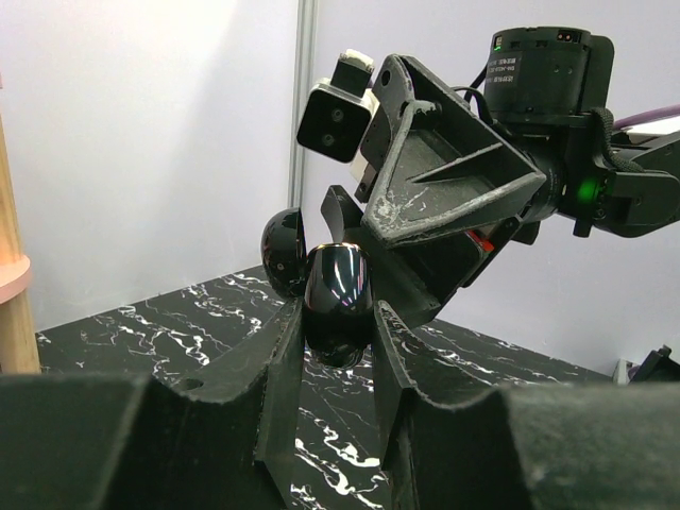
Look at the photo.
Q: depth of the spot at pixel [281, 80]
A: About 904 mm.
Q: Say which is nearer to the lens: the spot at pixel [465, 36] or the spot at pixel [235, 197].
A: The spot at pixel [465, 36].
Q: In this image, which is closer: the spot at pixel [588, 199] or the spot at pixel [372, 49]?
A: The spot at pixel [588, 199].
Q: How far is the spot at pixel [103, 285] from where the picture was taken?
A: About 699 mm.
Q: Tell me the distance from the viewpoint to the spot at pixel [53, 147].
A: About 586 mm.
